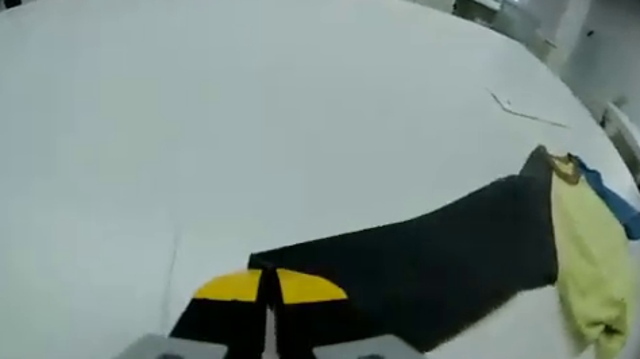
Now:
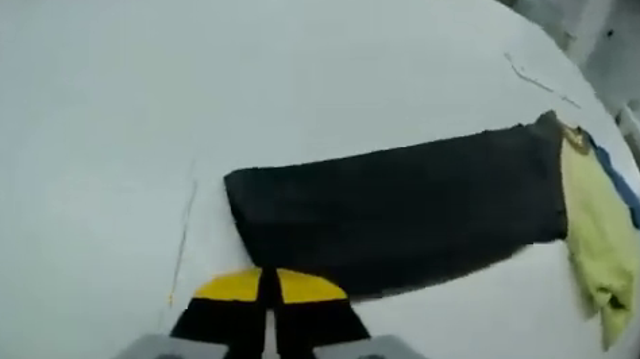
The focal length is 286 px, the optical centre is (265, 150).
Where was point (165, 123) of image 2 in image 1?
[143, 210]
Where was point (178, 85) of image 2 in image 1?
[155, 164]
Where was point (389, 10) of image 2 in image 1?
[372, 52]
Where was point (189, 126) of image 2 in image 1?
[168, 214]
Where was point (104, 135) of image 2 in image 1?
[82, 222]
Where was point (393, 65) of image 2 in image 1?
[380, 121]
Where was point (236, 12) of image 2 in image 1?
[214, 70]
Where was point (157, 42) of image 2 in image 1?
[131, 109]
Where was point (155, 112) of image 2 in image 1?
[132, 197]
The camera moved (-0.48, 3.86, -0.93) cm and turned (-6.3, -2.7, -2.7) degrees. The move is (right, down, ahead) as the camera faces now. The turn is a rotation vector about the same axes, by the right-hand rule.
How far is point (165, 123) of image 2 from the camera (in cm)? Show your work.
In image 1: (143, 210)
Lens distortion: too large to triangulate
Depth by eye ≈ 20.6 cm
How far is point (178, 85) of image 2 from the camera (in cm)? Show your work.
In image 1: (155, 164)
Lens distortion: too large to triangulate
Depth by eye ≈ 23.3 cm
